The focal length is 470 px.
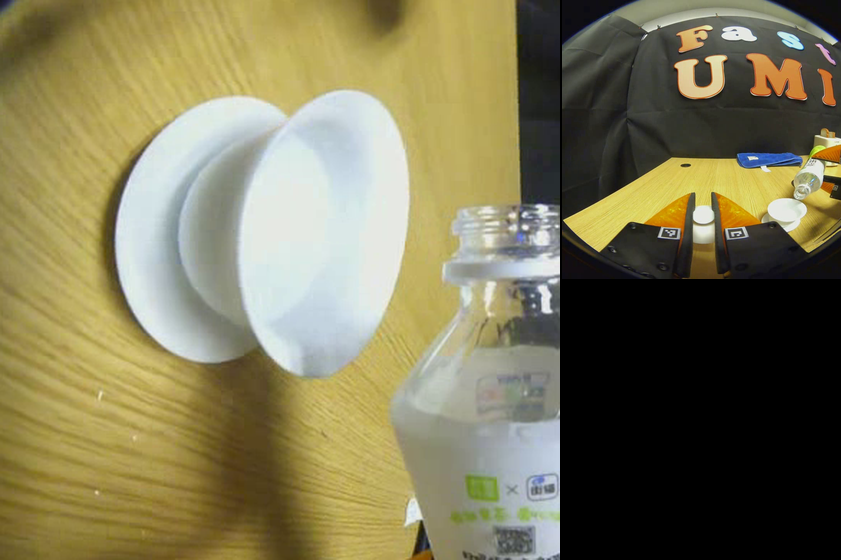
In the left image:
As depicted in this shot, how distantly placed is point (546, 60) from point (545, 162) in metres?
0.239

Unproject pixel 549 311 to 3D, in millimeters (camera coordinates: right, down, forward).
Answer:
(51, 6, 77)

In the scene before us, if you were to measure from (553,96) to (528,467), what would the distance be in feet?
2.520

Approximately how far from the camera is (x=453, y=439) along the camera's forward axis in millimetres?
70

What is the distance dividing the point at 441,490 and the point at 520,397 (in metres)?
0.027

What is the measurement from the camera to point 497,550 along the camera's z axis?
0.223 ft

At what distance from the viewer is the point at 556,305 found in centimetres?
7.7

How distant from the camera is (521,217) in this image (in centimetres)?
7.9

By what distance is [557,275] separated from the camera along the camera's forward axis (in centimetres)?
7.5

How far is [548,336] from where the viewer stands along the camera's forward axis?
0.075m

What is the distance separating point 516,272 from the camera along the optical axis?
0.076m

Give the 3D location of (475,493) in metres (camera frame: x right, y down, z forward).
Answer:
(0.032, 0.044, 0.069)

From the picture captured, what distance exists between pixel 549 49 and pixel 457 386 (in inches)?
32.39

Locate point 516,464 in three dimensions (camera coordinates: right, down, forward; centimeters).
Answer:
(3.7, 3.5, 6.3)

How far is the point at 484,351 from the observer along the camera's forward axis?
0.080 m

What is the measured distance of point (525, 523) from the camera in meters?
0.064
